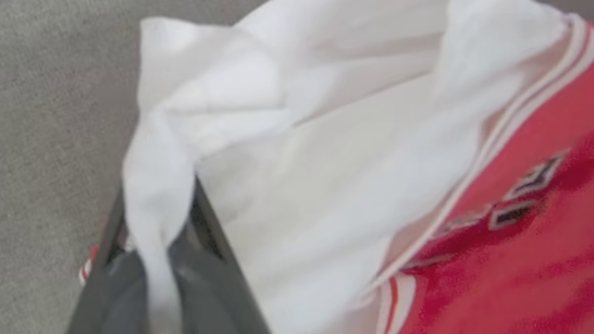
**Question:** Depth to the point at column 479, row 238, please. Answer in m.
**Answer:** 0.269 meters.

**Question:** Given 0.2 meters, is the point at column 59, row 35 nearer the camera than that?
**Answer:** No.

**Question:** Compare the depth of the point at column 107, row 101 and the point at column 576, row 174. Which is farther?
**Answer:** The point at column 576, row 174.

